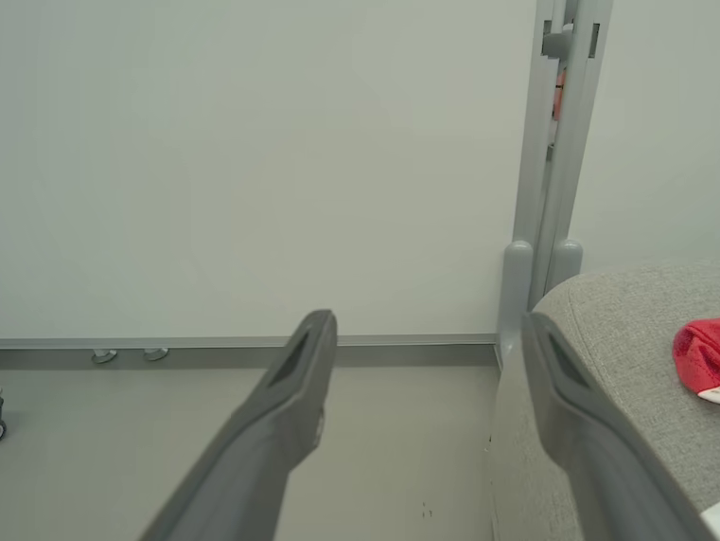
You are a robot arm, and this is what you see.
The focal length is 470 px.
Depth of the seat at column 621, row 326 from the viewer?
27.8 centimeters
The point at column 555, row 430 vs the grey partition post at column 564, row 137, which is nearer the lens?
The point at column 555, row 430
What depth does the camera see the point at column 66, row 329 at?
75.9 centimeters
